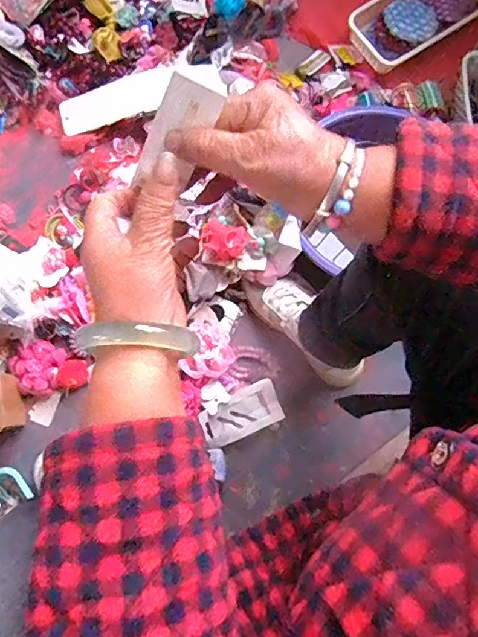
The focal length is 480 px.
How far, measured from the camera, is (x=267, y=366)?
782 millimetres

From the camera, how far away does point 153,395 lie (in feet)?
0.877

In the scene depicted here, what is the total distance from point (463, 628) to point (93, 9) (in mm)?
1022

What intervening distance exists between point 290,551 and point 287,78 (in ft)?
2.604

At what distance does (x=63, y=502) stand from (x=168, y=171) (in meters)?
0.191

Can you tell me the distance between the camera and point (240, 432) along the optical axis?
755 mm

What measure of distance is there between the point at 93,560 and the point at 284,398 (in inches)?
21.94

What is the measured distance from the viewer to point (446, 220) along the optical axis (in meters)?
0.270

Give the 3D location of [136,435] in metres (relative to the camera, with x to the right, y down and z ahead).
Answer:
(-0.054, 0.060, 0.255)

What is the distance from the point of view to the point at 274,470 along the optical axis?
2.495 feet

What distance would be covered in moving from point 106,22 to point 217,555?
91.7 cm

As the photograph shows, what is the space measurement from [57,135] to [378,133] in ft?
1.841

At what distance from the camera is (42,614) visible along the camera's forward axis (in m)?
0.242

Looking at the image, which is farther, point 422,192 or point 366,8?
point 366,8

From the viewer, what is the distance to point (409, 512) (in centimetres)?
22.6

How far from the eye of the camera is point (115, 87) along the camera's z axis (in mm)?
809

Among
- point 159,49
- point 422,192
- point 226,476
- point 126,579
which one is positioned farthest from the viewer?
point 159,49

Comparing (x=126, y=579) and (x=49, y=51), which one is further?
(x=49, y=51)

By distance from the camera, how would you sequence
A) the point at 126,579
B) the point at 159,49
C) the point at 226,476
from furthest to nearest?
1. the point at 159,49
2. the point at 226,476
3. the point at 126,579

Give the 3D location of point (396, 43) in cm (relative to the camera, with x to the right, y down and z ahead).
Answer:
(28.7, -50.3, 86.7)

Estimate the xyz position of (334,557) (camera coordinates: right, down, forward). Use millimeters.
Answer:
(45, 113, 243)

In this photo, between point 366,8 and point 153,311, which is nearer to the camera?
point 153,311

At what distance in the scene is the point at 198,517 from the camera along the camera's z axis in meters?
0.265
